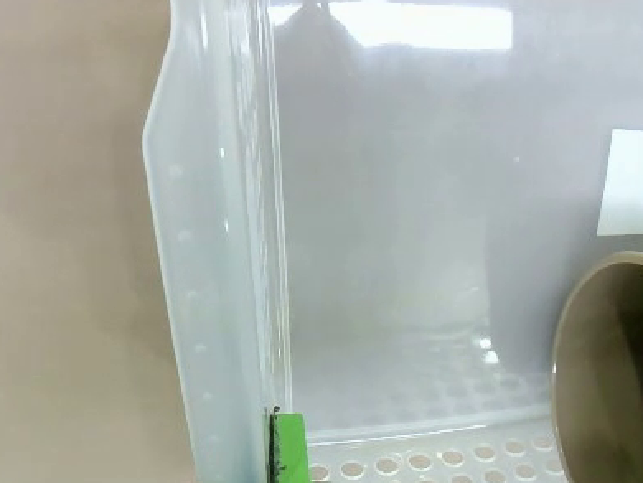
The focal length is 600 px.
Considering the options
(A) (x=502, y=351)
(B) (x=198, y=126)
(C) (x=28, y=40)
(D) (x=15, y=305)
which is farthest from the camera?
(A) (x=502, y=351)

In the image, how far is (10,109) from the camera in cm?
14.6

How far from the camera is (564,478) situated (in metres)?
0.188

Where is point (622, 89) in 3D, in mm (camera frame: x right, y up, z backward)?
(93, 46, -163)

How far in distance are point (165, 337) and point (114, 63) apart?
3.41 inches

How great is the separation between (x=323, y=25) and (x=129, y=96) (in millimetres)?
54

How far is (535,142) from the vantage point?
166mm

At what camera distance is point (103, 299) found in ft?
0.572

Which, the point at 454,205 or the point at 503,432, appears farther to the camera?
the point at 503,432

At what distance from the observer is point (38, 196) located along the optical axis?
15.8 cm

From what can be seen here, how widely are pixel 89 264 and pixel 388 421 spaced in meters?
0.115

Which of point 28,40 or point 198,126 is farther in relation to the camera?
point 28,40

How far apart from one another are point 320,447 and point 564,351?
9.2 centimetres

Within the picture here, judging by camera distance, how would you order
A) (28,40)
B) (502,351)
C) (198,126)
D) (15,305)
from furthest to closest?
(502,351)
(15,305)
(28,40)
(198,126)

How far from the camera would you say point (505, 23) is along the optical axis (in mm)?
151

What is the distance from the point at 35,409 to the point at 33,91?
0.371 feet

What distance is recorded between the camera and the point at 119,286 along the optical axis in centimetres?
17.3

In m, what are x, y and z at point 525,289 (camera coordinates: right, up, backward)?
(0.067, -0.015, -0.188)

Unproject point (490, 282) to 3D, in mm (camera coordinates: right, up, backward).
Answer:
(54, -13, -186)

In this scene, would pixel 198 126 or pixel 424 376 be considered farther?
pixel 424 376

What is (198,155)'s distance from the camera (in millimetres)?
82

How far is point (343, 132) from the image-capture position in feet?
0.522
